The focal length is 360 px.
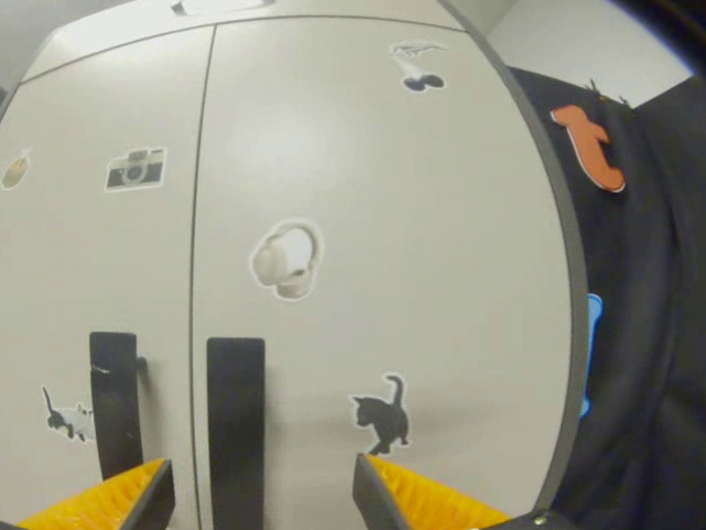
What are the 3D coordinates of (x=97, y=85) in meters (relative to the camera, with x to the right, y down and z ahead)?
(-0.237, -0.229, 0.251)

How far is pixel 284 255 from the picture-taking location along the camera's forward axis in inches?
8.85

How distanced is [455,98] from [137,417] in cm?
35.7

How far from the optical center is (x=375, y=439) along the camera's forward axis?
0.208m

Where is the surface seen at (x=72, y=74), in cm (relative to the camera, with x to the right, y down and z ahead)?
(-28.6, -27.3, 25.3)

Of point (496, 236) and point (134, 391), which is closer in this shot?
point (134, 391)

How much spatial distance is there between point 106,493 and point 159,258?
7.04 inches

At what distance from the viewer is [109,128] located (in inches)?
9.40

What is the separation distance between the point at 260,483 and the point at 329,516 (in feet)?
0.276

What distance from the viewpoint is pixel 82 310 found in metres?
0.204

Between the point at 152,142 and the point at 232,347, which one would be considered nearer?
the point at 232,347

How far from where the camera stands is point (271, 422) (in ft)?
0.663

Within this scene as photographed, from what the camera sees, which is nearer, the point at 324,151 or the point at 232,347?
the point at 232,347

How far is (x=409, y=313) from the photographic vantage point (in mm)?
225

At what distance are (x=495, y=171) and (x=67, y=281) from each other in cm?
34.5

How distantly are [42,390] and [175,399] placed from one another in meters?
0.136

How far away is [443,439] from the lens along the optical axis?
0.212m

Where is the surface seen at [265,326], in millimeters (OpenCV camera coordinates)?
(-54, 44, 213)

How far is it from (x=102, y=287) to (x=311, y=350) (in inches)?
6.35

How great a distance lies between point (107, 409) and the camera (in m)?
0.153

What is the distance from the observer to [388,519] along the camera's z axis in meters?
0.090
